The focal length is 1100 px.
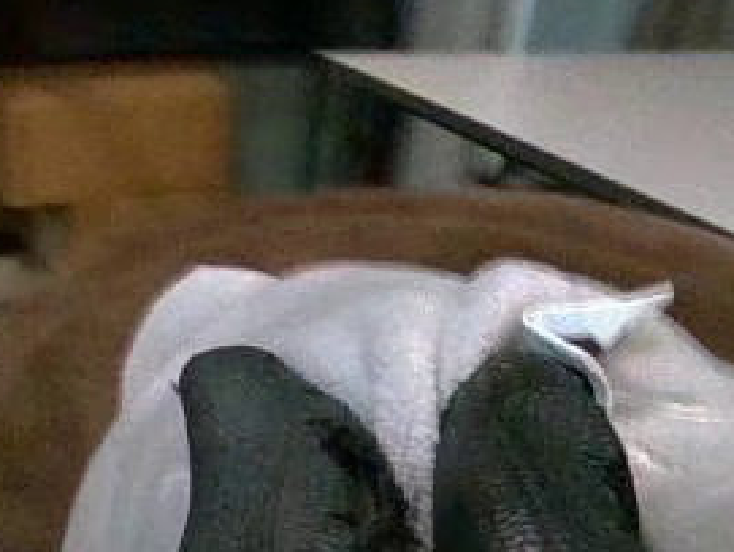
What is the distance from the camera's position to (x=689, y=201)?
33.41 inches

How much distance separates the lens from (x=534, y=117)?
101.8 cm

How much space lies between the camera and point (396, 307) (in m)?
0.096

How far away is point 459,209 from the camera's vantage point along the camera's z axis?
82.9cm

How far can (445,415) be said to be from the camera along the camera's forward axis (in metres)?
0.084

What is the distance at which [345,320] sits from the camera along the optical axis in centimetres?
9.6

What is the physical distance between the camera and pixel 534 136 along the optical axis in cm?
95.7
